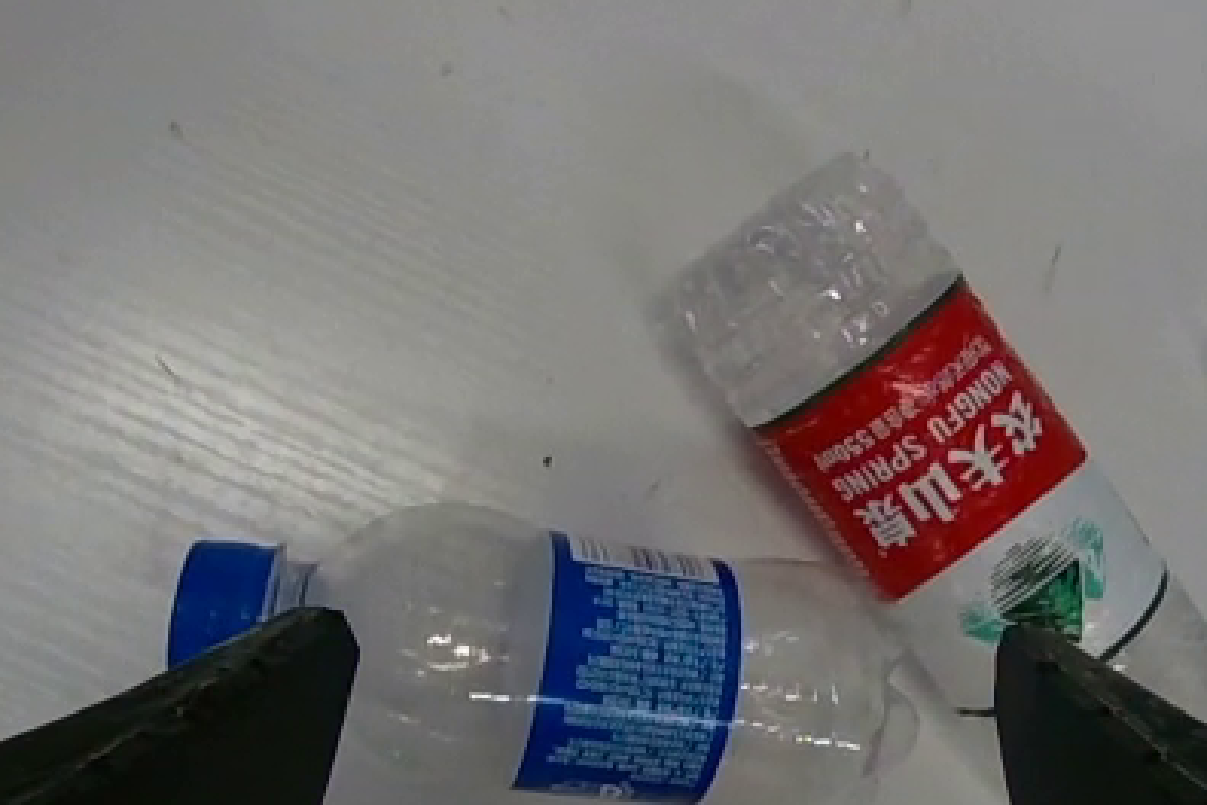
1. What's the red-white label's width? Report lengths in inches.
2.3
